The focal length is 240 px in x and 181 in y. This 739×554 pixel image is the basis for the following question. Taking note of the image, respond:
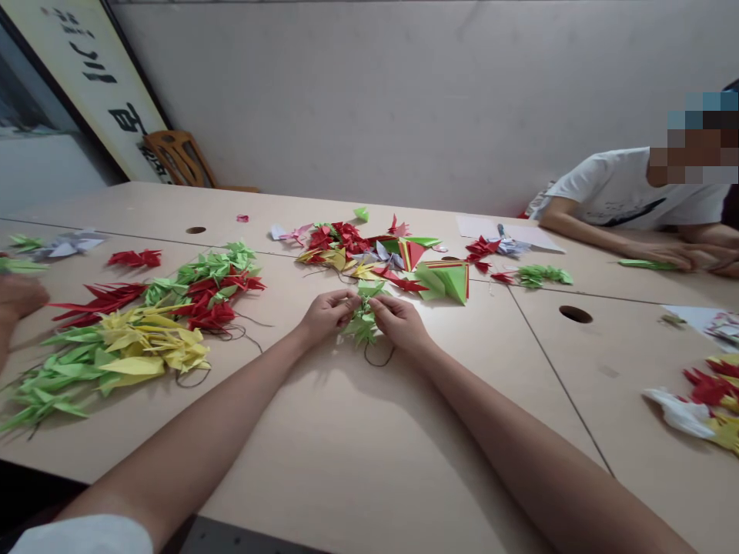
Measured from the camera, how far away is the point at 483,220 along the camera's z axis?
3.155 feet

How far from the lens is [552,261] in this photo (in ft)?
2.40

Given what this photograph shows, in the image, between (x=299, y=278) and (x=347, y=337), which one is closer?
(x=347, y=337)

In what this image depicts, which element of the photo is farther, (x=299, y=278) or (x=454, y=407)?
(x=299, y=278)

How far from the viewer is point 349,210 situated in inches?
33.32

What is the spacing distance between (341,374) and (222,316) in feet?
0.75

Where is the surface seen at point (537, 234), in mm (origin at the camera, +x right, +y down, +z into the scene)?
(550, -187, 890)

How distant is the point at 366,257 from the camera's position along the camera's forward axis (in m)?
0.56

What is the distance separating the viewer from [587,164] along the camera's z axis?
895 millimetres

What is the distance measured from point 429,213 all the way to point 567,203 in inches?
18.06

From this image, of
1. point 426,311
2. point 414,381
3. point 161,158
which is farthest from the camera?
point 161,158

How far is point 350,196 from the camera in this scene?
6.606ft

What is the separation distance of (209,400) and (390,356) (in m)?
0.24

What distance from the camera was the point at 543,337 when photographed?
18.52 inches

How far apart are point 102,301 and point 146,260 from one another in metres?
0.16

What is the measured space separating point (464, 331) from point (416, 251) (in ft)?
1.02

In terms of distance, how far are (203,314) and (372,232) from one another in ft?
1.92

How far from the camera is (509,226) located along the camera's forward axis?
3.059 ft

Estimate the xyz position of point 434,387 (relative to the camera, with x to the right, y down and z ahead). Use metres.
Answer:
(0.084, 0.195, 0.336)

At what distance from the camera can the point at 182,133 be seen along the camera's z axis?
1.66 m

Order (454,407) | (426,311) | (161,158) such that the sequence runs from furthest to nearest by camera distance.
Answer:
(161,158)
(426,311)
(454,407)

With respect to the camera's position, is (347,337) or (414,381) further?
(347,337)

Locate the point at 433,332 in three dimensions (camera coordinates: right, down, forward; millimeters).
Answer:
(107, 127, 435)
